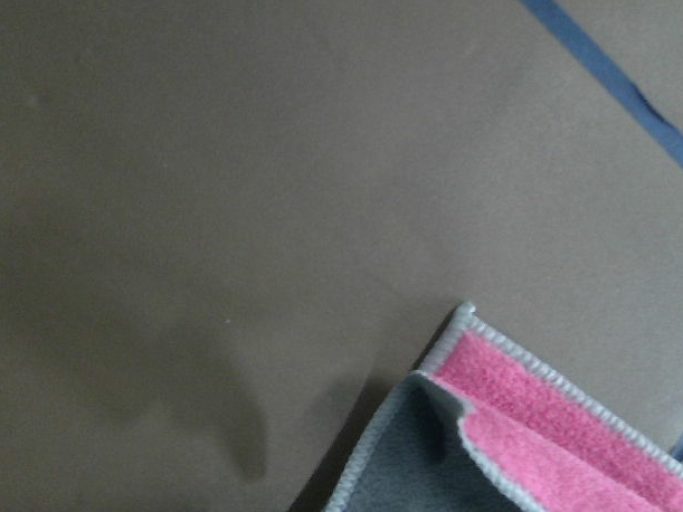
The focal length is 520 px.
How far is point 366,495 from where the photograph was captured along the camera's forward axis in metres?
0.180

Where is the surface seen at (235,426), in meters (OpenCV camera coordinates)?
(-0.036, 0.057, 0.175)

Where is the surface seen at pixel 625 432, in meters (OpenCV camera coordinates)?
(0.114, 0.071, 0.206)

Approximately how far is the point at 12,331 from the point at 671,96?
251 millimetres

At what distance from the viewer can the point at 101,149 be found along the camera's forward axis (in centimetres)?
16.2

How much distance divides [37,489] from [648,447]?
22.6 cm

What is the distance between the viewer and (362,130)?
179 mm

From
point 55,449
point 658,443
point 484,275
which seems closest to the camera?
point 55,449

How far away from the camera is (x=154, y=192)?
166 mm

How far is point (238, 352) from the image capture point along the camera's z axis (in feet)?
0.571

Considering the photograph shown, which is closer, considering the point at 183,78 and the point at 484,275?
the point at 183,78

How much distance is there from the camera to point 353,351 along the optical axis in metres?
0.183

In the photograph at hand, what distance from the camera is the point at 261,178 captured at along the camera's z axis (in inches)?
6.80

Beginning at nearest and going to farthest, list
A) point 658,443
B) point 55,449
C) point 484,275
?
point 55,449
point 484,275
point 658,443

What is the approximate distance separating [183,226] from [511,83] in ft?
0.417

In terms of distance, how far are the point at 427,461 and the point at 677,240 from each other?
0.135 meters

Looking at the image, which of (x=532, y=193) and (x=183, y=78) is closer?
(x=183, y=78)

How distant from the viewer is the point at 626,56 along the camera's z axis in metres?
0.200

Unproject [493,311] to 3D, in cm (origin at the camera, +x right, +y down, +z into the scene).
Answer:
(5.7, 2.1, 19.4)

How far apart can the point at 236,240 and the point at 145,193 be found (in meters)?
0.032

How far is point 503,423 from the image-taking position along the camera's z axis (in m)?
0.178

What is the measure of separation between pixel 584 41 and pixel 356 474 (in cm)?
18.0

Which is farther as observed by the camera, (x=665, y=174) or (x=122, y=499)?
(x=665, y=174)
